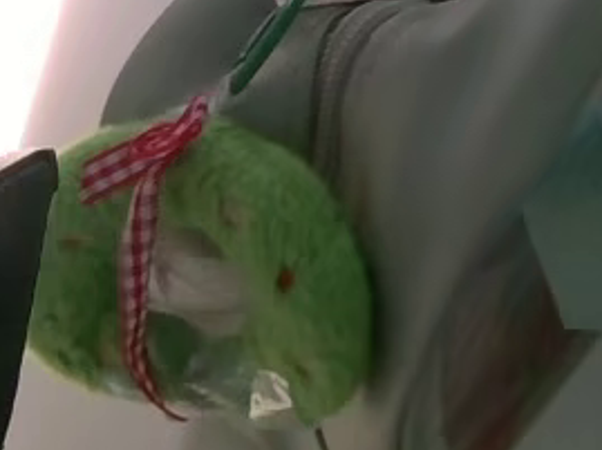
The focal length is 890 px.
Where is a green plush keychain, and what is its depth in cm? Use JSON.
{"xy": [256, 327], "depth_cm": 14.8}
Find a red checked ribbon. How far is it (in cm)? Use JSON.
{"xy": [142, 160], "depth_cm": 14.9}
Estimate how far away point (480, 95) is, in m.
0.148
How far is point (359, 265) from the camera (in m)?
0.149
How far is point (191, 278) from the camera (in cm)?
15.2
